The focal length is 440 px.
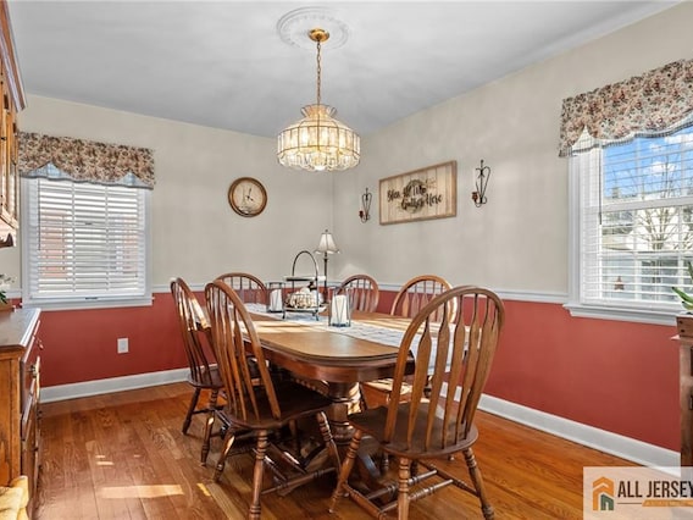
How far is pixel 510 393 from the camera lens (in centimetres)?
308

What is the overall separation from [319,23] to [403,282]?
2.30 m

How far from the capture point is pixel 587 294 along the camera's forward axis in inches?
105

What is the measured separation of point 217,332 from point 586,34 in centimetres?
263

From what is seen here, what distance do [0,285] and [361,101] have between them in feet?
9.00

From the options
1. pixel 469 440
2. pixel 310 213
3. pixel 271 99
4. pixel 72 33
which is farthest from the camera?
pixel 310 213

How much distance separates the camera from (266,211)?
4.56m

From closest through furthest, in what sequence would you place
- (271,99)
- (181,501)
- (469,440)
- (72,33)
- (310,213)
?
(469,440) < (181,501) < (72,33) < (271,99) < (310,213)

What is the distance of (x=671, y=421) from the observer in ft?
7.42

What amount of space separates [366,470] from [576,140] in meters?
2.21

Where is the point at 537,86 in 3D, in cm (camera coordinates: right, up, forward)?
(128, 116, 293)

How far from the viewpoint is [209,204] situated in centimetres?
421

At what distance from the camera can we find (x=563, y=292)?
2785mm

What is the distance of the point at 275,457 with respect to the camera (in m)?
2.48

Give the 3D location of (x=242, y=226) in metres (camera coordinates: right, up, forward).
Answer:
(-1.04, 0.33, 4.40)

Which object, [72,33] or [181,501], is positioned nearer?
[181,501]

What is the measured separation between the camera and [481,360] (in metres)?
1.63

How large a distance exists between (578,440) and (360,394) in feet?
4.44

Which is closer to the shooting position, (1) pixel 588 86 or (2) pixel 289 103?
(1) pixel 588 86

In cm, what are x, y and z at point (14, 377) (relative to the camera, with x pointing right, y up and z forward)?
(-106, -38, 141)

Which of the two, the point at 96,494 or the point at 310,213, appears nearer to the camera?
the point at 96,494

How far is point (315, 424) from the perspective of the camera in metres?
2.60

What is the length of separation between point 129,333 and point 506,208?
10.6 feet
